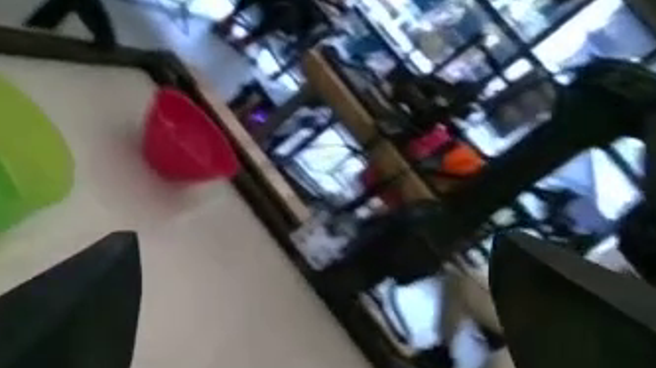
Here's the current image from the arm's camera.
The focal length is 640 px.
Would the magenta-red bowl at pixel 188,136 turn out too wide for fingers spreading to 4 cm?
yes
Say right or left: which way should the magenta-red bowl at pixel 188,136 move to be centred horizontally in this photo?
right
